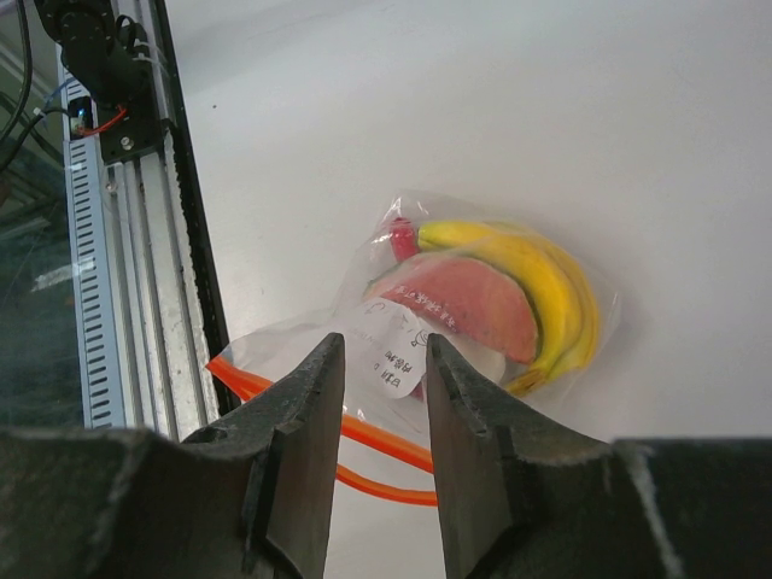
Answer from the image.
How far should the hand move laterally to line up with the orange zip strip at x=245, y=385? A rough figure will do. 9 cm to the left.
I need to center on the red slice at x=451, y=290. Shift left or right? Right.
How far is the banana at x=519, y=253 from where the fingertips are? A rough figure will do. Roughly 25 cm.
